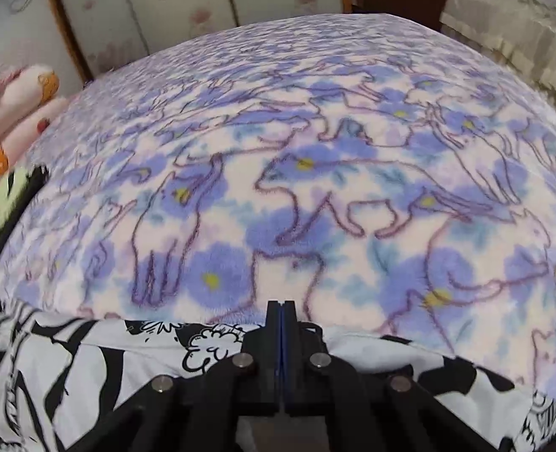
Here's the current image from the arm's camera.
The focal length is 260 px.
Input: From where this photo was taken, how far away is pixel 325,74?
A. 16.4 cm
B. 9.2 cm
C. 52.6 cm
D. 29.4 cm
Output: D
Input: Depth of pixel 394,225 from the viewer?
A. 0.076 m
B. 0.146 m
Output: B
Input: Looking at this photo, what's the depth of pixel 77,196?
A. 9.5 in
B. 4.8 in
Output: A
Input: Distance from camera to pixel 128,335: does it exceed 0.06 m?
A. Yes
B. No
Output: A
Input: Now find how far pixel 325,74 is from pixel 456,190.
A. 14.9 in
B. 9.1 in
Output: B
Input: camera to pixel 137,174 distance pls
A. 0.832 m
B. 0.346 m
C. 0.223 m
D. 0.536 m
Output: C
